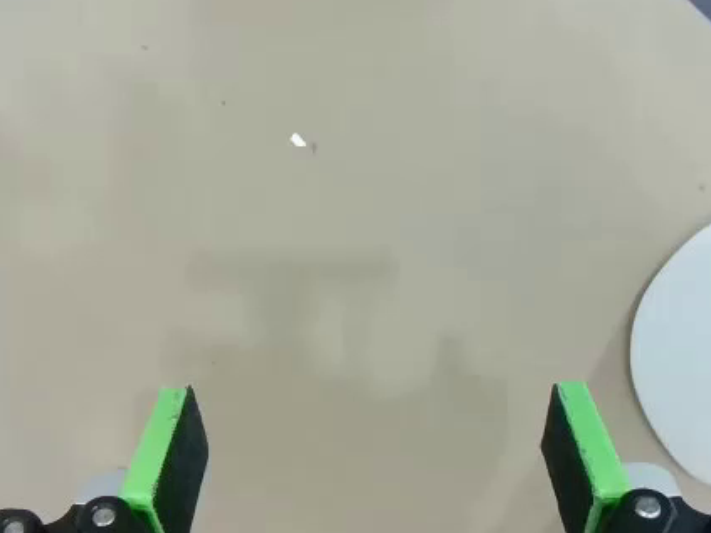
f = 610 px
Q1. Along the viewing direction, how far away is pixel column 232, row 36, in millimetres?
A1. 255 millimeters

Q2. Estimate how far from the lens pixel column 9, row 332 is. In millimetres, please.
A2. 235 millimeters

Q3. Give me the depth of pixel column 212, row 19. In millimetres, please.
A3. 254 millimeters

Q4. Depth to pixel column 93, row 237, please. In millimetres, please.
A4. 242 millimeters

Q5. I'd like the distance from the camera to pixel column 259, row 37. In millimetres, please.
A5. 257 millimeters

